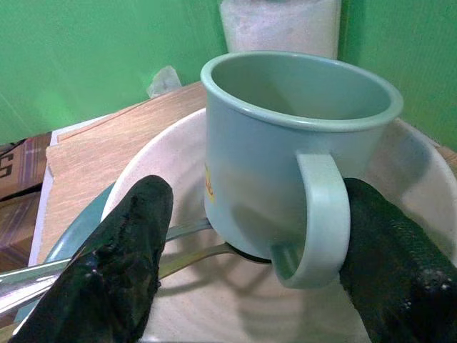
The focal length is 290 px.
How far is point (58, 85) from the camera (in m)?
0.33
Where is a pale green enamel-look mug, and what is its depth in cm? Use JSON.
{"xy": [297, 121], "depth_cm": 8.6}
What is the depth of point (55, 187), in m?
0.27
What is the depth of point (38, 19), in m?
0.29
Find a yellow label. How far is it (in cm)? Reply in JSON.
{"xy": [210, 191], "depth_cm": 13.9}
